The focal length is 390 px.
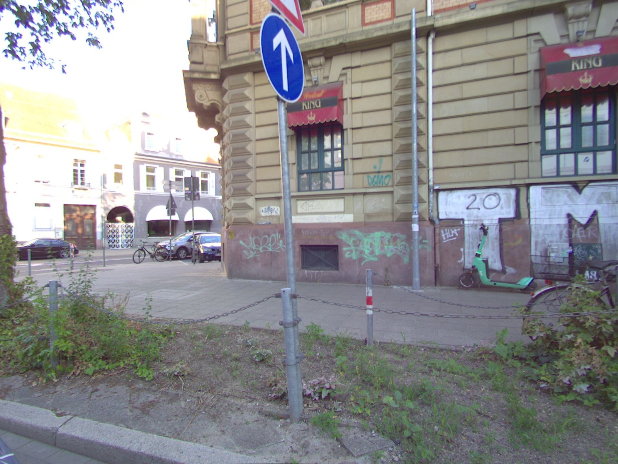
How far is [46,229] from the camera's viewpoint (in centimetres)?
2837

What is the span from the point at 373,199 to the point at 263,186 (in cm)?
261

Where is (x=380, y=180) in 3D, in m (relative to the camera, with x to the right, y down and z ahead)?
(1.50, -1.06, 8.27)

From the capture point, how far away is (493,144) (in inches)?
300

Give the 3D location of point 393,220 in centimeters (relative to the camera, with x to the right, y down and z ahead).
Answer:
(173, -22, 813)

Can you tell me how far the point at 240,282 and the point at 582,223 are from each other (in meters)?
6.72

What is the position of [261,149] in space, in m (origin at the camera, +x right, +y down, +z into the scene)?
(-1.15, -1.91, 9.17)

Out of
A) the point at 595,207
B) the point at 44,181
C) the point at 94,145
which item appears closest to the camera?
the point at 595,207

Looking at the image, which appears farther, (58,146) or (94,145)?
(94,145)

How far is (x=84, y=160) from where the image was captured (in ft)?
99.8

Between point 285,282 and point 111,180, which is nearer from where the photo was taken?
point 285,282

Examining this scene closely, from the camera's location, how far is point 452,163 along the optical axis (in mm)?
7836

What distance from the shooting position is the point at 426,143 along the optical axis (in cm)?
785

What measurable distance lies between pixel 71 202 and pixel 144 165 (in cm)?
713

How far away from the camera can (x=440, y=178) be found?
25.8 ft

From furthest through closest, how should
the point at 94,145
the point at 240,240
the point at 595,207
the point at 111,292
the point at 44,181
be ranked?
1. the point at 94,145
2. the point at 44,181
3. the point at 240,240
4. the point at 111,292
5. the point at 595,207

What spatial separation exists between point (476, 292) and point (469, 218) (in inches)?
55.8

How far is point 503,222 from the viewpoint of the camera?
7453 millimetres

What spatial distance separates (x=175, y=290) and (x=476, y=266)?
6.03 meters

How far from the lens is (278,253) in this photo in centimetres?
884

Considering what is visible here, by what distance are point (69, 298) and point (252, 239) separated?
13.1 ft

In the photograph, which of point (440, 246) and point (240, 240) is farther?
point (240, 240)

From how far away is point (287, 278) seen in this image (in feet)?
28.7
